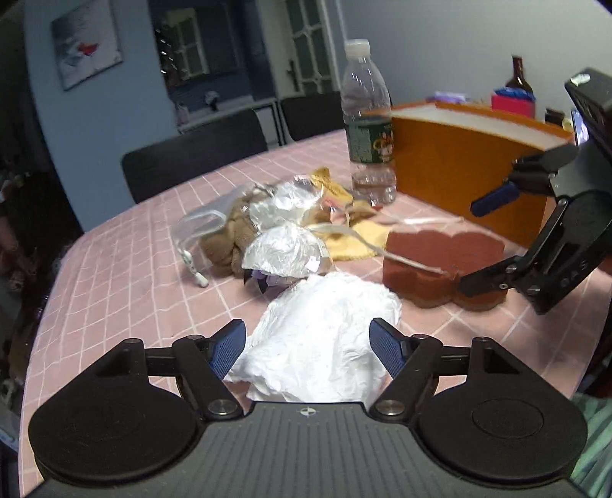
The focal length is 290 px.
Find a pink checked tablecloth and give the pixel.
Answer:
(134, 249)

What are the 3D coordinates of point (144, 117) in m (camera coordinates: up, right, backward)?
(0.929, -1.093, -1.527)

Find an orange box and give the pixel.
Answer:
(466,161)

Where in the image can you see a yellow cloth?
(359,239)

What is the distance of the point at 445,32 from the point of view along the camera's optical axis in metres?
0.710

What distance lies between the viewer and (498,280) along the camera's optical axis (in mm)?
161

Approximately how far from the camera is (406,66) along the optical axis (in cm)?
96.2

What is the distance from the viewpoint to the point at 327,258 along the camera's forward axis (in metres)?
0.271

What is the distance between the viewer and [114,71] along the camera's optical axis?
1.249m

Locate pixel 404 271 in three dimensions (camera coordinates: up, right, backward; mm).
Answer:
(-12, 80, -228)

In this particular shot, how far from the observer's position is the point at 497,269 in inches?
6.34

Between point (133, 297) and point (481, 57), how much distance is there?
1.142 meters

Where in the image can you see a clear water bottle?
(369,126)

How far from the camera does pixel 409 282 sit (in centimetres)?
22.9

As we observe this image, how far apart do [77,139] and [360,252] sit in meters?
2.036

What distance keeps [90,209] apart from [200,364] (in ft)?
7.066

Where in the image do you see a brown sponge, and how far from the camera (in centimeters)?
(440, 260), 22.8 centimeters

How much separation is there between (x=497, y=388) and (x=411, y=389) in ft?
0.080

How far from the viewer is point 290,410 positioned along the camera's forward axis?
0.060 metres

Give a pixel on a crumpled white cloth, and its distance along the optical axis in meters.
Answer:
[325,325], 0.181 meters

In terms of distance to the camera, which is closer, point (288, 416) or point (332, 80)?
point (288, 416)

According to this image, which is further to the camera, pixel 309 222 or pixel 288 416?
pixel 309 222

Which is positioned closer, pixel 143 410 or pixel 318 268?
pixel 143 410
